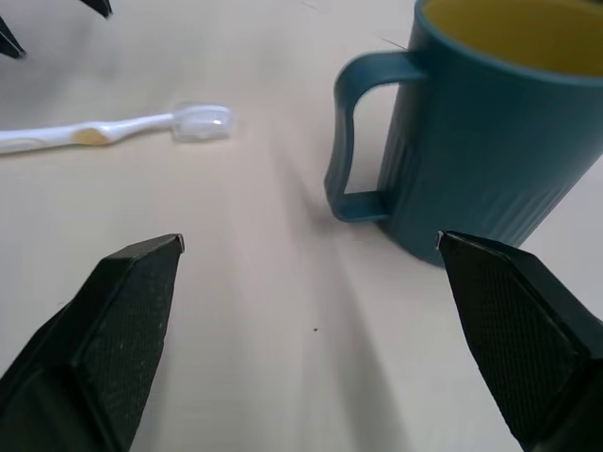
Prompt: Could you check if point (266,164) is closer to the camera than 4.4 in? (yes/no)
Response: no

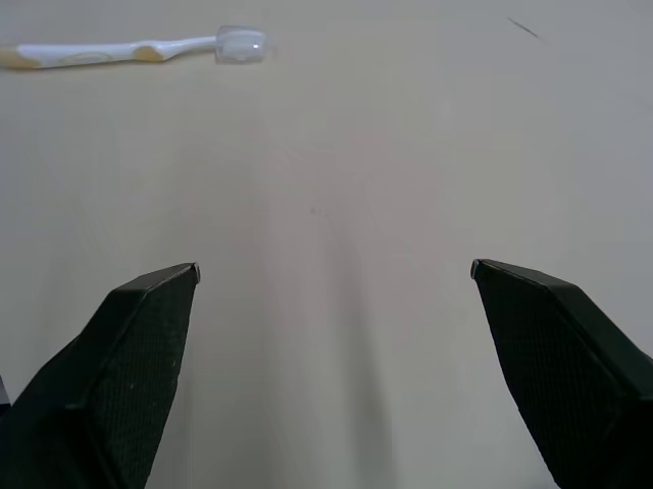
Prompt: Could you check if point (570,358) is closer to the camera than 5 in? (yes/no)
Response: yes

